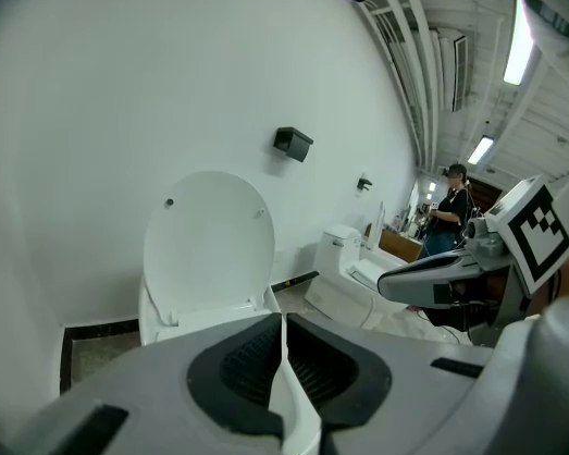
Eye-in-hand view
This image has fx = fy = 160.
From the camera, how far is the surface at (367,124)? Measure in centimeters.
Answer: 129.1 centimetres
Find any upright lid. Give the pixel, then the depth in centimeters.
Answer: (207,240), 40.6 centimetres
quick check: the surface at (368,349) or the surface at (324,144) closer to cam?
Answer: the surface at (368,349)
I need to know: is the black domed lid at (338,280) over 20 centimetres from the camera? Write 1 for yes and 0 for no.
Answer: no black domed lid in this image
